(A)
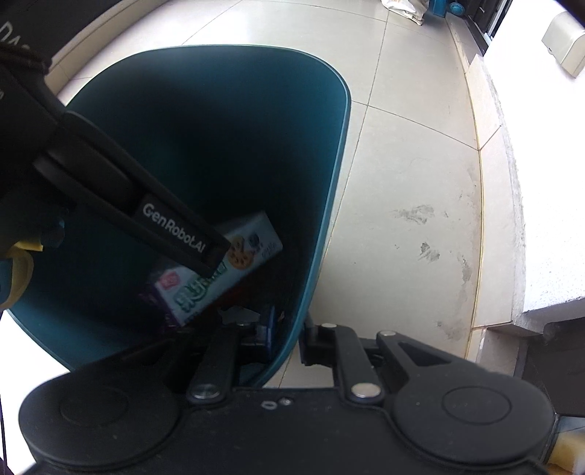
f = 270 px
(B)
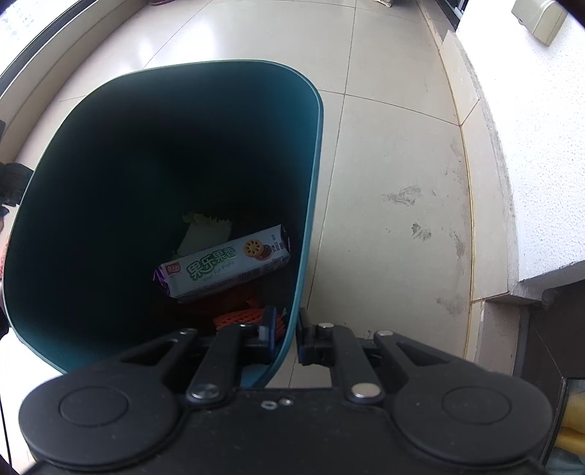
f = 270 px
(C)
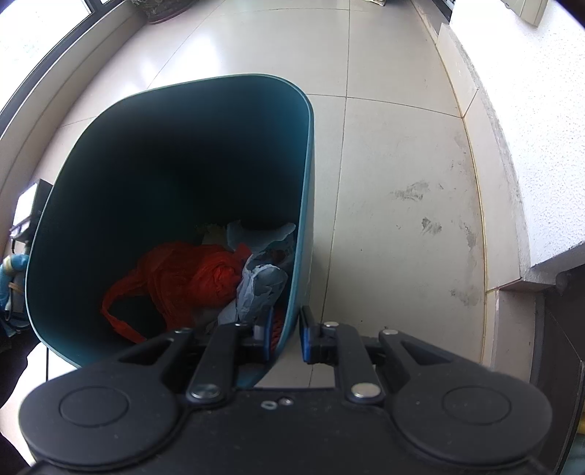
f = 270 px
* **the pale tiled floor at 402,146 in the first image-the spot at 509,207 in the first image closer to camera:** spot at 509,207 in the first image
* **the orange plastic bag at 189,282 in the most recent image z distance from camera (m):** 0.286
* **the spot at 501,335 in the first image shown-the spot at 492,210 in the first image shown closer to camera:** spot at 501,335 in the first image shown
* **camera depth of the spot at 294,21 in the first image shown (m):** 0.658
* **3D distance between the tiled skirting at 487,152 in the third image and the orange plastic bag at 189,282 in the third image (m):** 0.534
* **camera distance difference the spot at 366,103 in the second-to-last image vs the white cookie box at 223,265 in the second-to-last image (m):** 0.174
